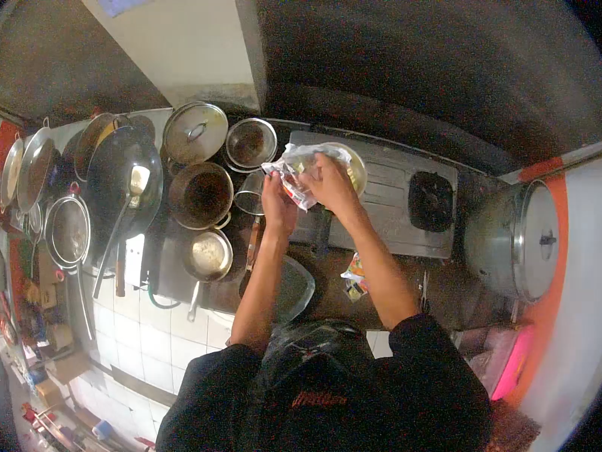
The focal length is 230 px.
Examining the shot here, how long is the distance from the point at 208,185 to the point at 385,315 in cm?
70.7

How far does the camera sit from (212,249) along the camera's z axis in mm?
819

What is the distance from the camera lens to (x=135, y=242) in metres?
0.743

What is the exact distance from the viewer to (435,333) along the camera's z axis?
900mm

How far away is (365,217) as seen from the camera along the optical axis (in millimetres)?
418

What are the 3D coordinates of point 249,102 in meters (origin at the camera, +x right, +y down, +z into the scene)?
(-0.188, -0.458, 0.761)

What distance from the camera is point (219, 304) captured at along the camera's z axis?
2.682ft

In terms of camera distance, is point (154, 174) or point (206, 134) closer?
point (154, 174)

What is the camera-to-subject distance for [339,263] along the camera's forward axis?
846mm

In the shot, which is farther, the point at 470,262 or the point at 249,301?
the point at 470,262

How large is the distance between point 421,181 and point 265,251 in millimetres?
657

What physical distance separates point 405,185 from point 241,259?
2.144ft

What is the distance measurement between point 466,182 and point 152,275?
1.389m

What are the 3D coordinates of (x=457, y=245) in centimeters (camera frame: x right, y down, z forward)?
(67.4, 8.5, 82.7)

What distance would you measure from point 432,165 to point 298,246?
60.5cm

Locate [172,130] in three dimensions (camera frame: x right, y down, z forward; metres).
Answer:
(-0.484, -0.362, 0.731)

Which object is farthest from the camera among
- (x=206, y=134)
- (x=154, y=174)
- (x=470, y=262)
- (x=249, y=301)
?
(x=470, y=262)

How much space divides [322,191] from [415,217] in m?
0.525

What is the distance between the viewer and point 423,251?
31.47 inches

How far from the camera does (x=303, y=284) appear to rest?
81.5 cm

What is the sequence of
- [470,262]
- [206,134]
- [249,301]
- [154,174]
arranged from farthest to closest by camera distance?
[470,262]
[206,134]
[154,174]
[249,301]

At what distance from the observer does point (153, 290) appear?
0.804m
